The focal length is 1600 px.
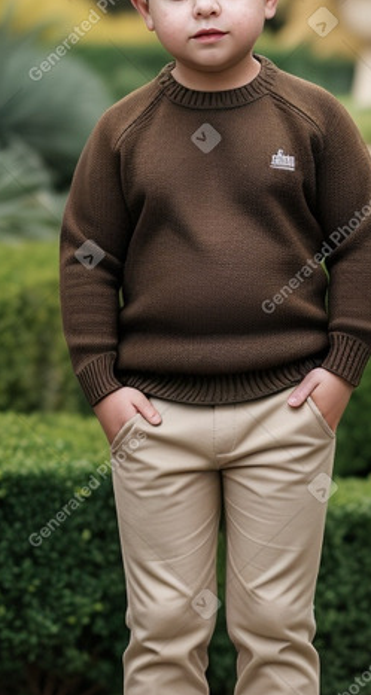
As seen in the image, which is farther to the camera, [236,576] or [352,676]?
[352,676]

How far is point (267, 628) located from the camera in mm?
3186

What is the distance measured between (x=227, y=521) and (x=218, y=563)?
1.09 meters

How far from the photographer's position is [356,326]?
3207 millimetres

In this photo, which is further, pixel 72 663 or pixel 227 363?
pixel 72 663

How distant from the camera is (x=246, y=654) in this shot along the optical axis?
3.25 meters

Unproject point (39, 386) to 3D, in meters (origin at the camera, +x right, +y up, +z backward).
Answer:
(-0.54, -0.14, -5.93)

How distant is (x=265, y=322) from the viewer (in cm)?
318

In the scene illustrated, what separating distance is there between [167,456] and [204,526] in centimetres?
17

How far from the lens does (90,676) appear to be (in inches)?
175

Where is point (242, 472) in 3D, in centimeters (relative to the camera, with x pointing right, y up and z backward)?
(11, -25, -320)

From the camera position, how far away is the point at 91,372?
326cm

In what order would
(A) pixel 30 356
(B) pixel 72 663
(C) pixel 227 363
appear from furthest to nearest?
(A) pixel 30 356 → (B) pixel 72 663 → (C) pixel 227 363

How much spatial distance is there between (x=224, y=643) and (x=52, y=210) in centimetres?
428

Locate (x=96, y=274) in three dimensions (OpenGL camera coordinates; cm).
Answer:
(-18, 15, -329)

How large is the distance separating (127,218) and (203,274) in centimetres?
23

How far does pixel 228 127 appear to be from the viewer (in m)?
3.18

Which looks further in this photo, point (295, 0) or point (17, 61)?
point (295, 0)

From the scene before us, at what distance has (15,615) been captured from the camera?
14.4ft

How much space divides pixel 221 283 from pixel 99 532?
141 centimetres

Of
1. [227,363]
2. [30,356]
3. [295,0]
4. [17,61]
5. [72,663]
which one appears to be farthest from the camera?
[295,0]

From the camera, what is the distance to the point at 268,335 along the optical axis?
3.18m

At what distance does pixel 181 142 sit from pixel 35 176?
5.70m
